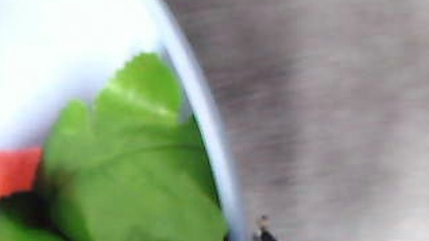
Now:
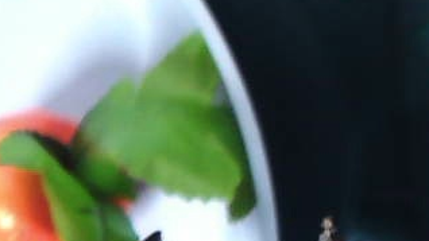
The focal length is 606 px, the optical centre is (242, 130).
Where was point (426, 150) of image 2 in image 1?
out of view
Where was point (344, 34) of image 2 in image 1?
out of view
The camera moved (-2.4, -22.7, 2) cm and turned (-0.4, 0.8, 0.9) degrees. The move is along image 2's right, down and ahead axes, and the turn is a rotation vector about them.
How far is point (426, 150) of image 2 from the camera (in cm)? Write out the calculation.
In image 1: out of view, so can't triangulate
Estimated depth ≈ 13.9 cm
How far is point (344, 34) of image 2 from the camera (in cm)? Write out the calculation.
In image 1: out of view, so can't triangulate
Estimated depth ≈ 14.4 cm
